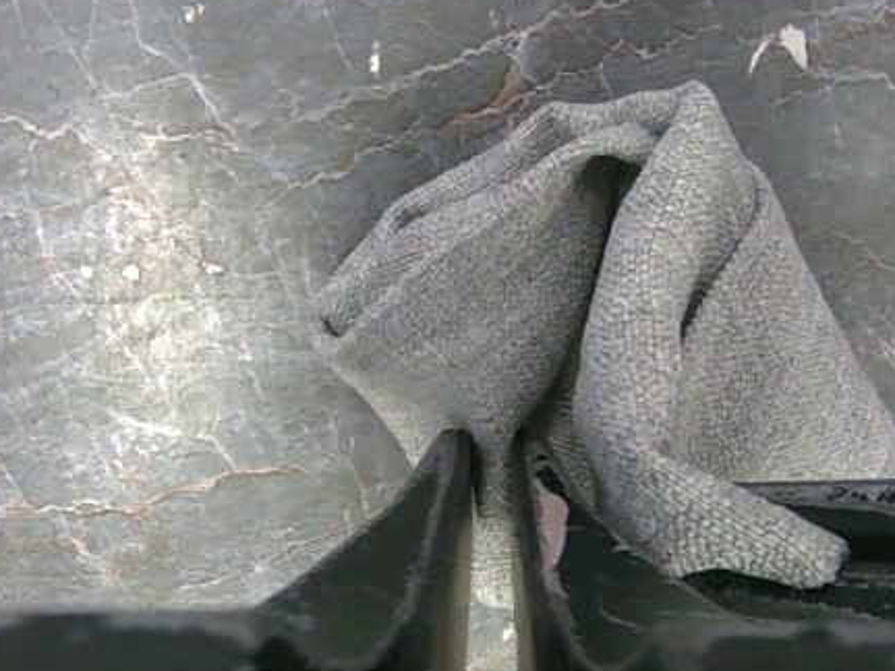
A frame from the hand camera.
fingertips to the cloth located at (630, 311): 5.1 cm
